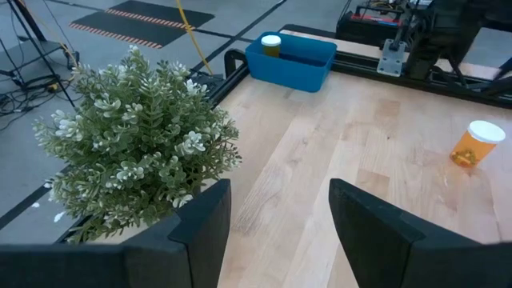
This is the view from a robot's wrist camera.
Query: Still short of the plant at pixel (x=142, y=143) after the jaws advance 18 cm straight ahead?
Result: nope
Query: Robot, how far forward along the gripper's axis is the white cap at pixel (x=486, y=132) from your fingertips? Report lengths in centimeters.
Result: 27.0
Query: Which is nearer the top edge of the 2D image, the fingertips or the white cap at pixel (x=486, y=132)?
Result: the white cap at pixel (x=486, y=132)
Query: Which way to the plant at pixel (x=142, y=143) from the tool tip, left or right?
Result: left
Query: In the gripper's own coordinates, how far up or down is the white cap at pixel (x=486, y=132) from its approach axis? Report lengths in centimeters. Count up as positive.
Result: -5.5
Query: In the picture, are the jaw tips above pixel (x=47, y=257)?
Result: yep
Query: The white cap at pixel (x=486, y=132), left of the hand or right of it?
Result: right
